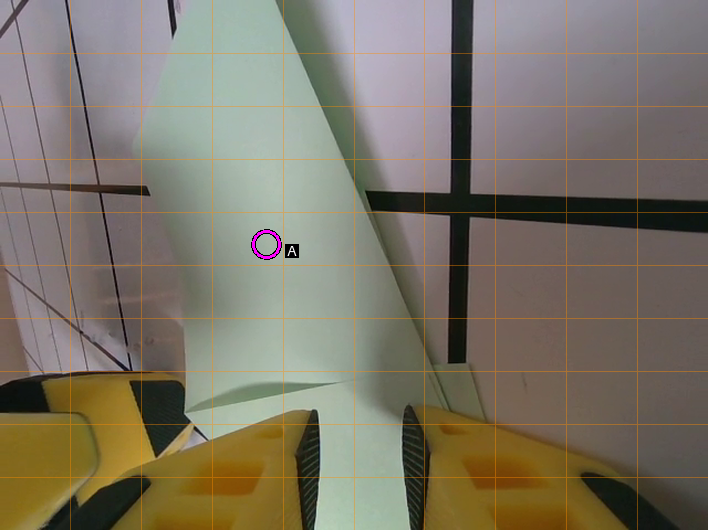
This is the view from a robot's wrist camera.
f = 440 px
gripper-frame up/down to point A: up: 1 in
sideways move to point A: left: 1 in
